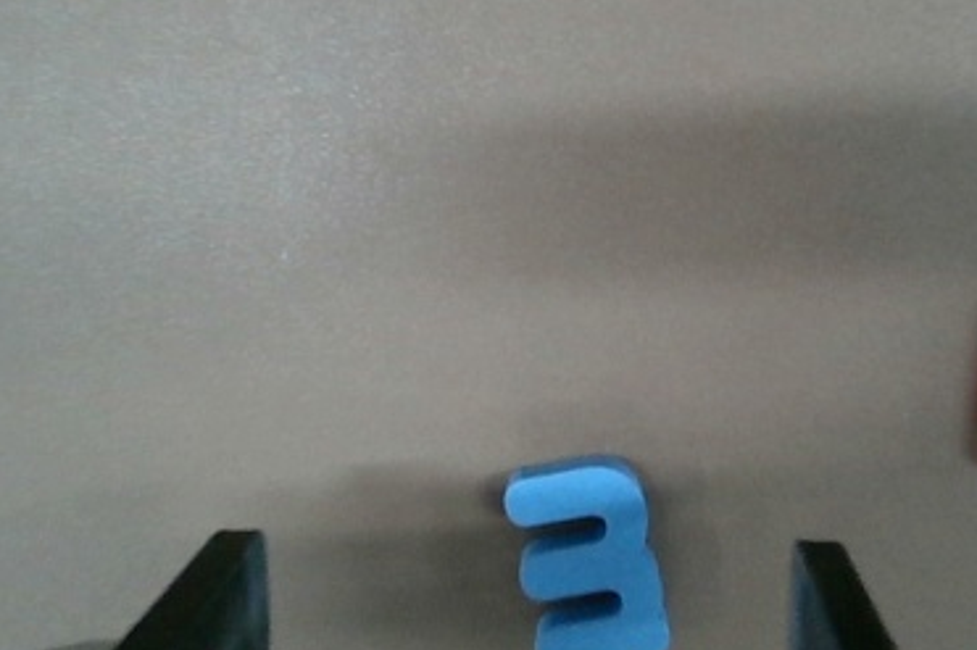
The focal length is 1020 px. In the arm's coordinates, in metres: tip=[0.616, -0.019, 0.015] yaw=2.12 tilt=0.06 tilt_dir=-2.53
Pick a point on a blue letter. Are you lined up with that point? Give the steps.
Blue letter: pixel (591, 567)
Spot straight below the gripper: (534, 563)
Gap right in the image ≈ 0.010 m
Gap up in the image ≈ 0.000 m
Image right, in the arm's axes = (cos(yaw), sin(yaw)) = (cos(2.12), sin(2.12)) = (-0.522, 0.853)
Image up, in the arm's axes = (-sin(yaw), cos(yaw)) = (-0.853, -0.522)
Move = gap right × image right + gap up × image up = 0.010 × (-0.522, 0.853) + 0.000 × (-0.853, -0.522) = (-0.005, 0.009) m
New position = tip + move = (0.616, -0.019) + (-0.005, 0.009) = (0.611, -0.010) m
Distance to move = √((-0.005)² + 0.009²) = 0.010 m
Lined up (within 0.02 m)? 0.010 < 0.02, so yes
